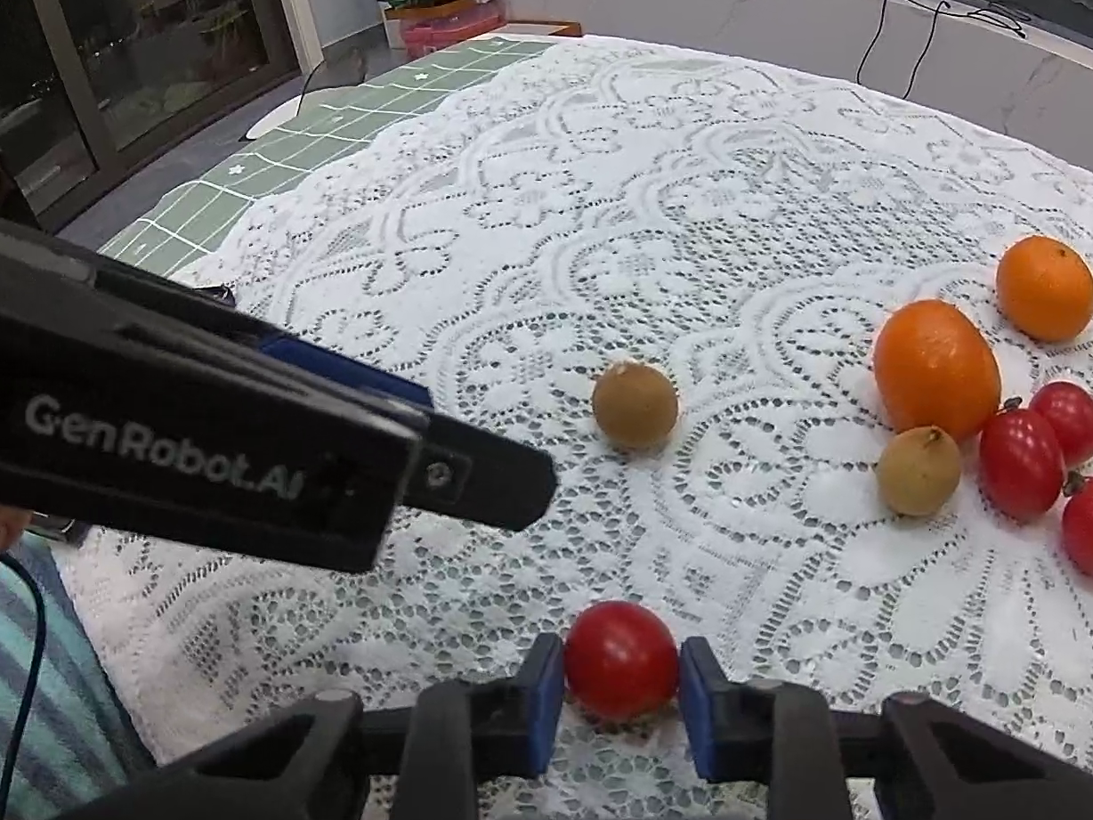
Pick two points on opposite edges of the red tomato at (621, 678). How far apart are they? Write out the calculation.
Real size ~ 2.8 cm
Opposite edges: (619, 600), (623, 724)
Apparent size = sqrt((623 - 619)**2 + (724 - 600)**2) = 124 px
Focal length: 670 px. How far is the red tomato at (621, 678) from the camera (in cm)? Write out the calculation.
Depth = focal length * real size / apparent size = 670 * 2.8 / 124 = 15.1 cm
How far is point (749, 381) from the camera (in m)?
0.231
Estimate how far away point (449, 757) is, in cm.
7.6
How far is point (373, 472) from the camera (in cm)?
7.9
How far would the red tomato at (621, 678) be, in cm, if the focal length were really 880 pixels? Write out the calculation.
Depth = focal length * real size / apparent size = 880 * 2.8 / 124 = 19.9 cm
